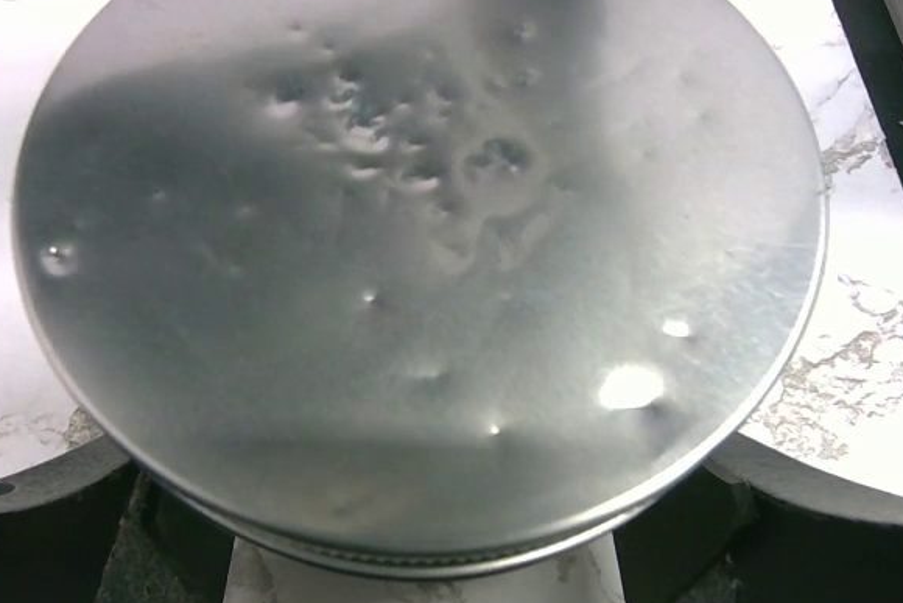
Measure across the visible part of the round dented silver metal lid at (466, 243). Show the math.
True span ≈ 8.8 cm
Edge pixels: (16, 243), (822, 243)
Span in pixels = 822 - 16 = 806 px
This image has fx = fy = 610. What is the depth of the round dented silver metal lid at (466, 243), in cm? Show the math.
Depth = focal length · true span / span in pixels = 610 · 8.8 / 806 = 6.7 cm
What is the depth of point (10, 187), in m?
0.18
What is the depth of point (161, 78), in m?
0.07
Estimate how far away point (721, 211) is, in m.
0.07
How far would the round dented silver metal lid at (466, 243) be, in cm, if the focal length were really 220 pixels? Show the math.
Depth = focal length · true span / span in pixels = 220 · 8.8 / 806 = 2.4 cm
